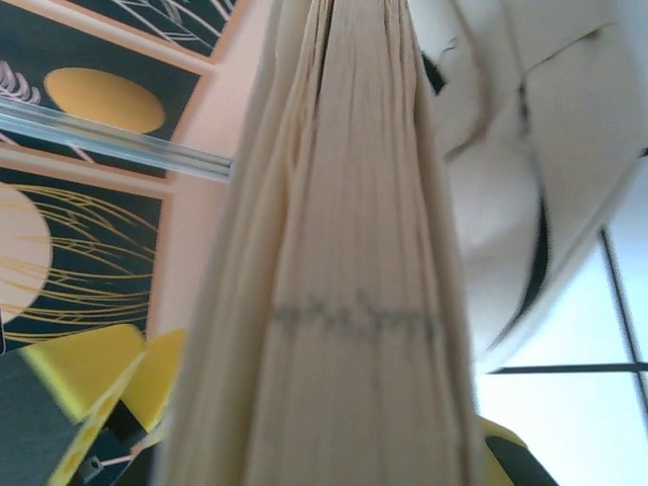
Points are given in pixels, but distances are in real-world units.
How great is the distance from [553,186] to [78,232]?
72.7cm

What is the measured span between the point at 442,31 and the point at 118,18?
44.5cm

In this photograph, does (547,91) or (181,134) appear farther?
(181,134)

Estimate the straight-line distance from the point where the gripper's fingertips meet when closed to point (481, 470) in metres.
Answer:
0.044

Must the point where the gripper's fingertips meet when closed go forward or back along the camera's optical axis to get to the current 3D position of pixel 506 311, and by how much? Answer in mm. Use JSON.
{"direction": "forward", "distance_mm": 123}

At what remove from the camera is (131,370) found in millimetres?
161

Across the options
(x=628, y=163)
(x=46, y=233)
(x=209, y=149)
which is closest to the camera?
(x=628, y=163)

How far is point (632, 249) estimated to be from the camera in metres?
0.193

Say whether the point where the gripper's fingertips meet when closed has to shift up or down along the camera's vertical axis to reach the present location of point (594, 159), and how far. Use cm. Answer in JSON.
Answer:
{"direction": "up", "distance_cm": 7.9}

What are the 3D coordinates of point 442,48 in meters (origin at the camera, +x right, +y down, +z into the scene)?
(0.082, -0.138, 0.274)

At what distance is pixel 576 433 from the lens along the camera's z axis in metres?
0.201

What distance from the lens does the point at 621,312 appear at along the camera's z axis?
19.3 centimetres

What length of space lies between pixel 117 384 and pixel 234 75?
0.558 meters

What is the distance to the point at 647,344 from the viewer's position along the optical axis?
0.182 meters

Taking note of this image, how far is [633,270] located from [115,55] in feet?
2.143

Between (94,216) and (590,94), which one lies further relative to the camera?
(94,216)

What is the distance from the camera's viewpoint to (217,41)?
1.800 ft

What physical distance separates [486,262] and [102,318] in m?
0.651

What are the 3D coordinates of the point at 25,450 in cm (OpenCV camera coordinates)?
(-10.2, 6.9, 13.5)

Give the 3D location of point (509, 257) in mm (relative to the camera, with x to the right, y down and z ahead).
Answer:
(102, 6, 218)

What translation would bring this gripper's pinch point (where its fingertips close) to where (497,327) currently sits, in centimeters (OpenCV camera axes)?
(9.5, 1.0, 12.9)

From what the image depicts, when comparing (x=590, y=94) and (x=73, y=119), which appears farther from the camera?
(x=73, y=119)

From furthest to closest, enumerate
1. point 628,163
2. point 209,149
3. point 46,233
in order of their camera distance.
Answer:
point 209,149, point 46,233, point 628,163

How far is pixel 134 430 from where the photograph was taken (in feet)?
0.780

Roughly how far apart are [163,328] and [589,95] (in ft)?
2.282

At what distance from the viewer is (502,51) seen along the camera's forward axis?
24.1cm

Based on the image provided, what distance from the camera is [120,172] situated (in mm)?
752
